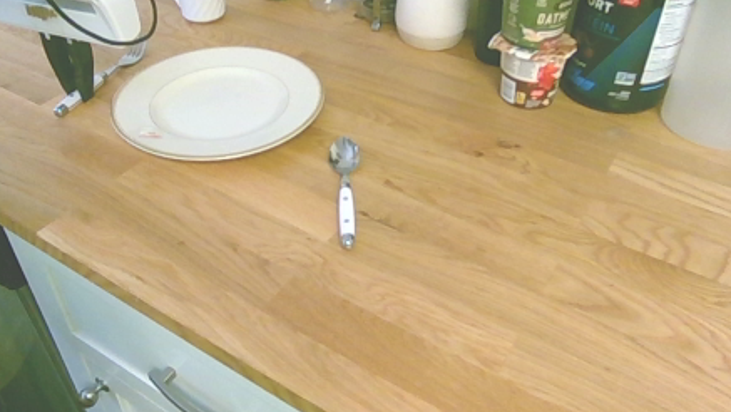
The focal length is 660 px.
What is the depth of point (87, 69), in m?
0.804
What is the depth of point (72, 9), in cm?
72.2
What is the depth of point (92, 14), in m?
0.716
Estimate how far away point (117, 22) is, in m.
0.712
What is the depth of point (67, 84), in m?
0.816
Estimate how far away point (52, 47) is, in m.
0.783
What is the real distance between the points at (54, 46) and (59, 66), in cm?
2.9
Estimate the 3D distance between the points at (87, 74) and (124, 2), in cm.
13.4
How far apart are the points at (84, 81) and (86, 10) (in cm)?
11.5
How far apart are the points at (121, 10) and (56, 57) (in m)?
0.136
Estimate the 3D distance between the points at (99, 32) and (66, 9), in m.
0.044
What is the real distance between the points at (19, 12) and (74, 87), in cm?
10.8
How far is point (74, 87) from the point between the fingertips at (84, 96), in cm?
1.9
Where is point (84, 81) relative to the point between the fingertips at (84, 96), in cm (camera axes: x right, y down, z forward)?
1.2, -1.5, -3.0
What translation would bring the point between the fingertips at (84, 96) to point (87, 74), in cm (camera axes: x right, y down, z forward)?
1.5, -2.3, -2.8
